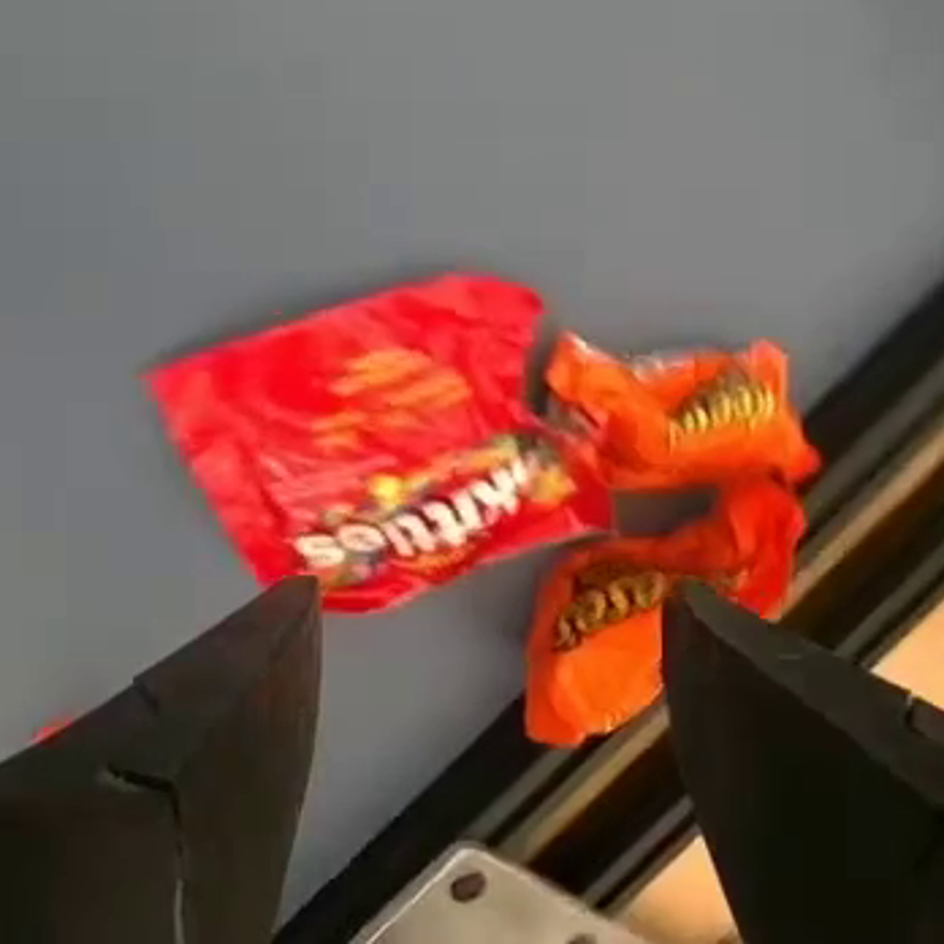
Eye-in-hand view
<question>Which direction, left or right in the image, do you nudge the crinkly orange candy wrapper at (608, 587) to move it nearer the red candy wrapper at (386, 473)?</question>
<answer>Left</answer>
<question>After swapping the crinkly orange candy wrapper at (608, 587) with the red candy wrapper at (386, 473), is the red candy wrapper at (386, 473) on the left or right side of the crinkly orange candy wrapper at (608, 587), as seen by the camera?</question>
<answer>Right</answer>
